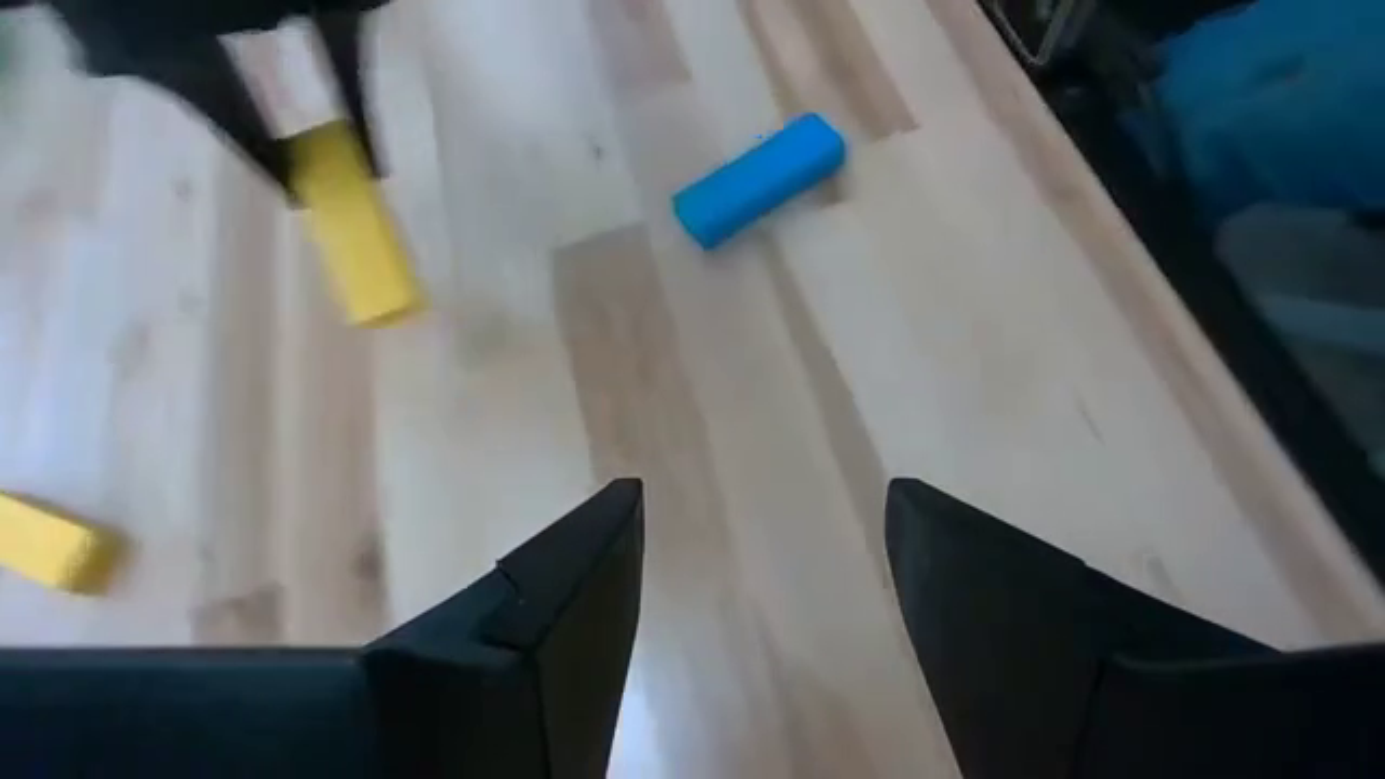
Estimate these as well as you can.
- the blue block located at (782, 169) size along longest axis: 3.0 inches
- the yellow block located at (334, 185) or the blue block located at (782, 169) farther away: the blue block
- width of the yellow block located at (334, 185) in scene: 1.1 inches
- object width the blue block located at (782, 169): 1.0 inches
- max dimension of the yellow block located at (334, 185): 3.0 inches
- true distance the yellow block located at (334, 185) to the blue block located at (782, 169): 6.8 inches
